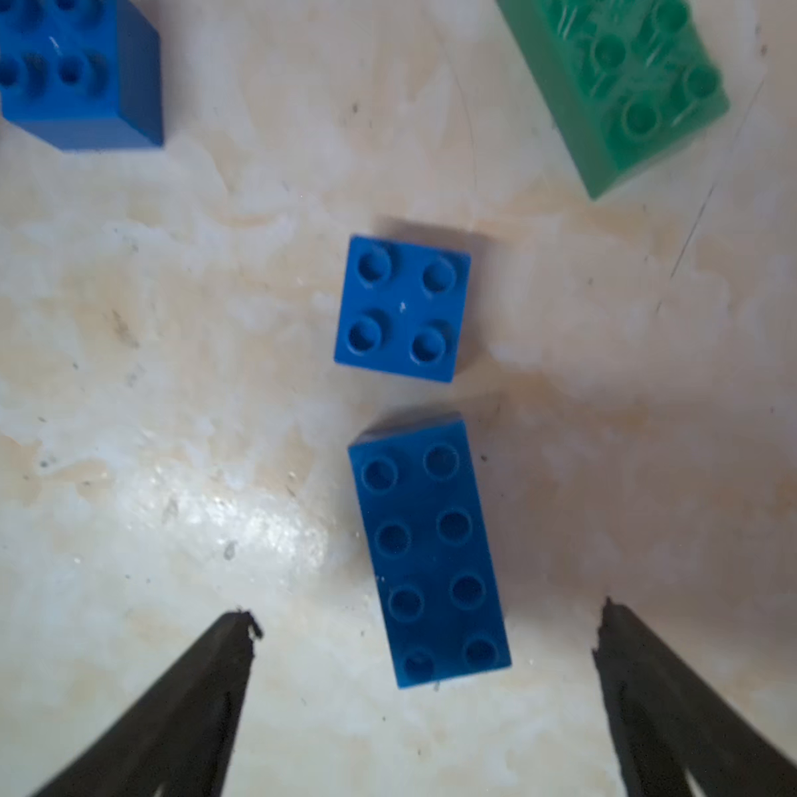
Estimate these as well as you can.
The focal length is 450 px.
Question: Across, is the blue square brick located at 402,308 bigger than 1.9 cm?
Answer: yes

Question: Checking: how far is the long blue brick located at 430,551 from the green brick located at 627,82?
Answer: roughly 12.4 cm

